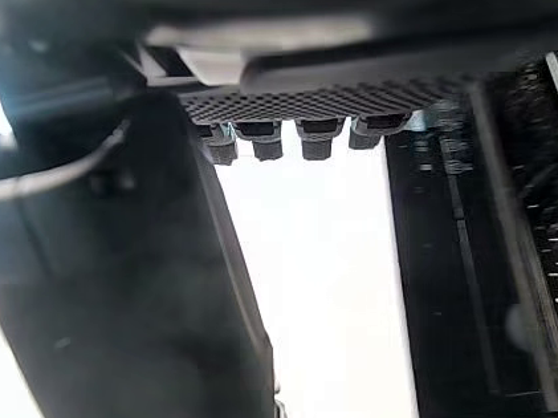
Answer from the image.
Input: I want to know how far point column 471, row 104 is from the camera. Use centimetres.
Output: 39.8 centimetres
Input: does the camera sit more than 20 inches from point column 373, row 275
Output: no
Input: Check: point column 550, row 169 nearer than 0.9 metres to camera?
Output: yes
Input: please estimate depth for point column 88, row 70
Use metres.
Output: 0.052 metres
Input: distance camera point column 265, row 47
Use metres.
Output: 0.053 metres
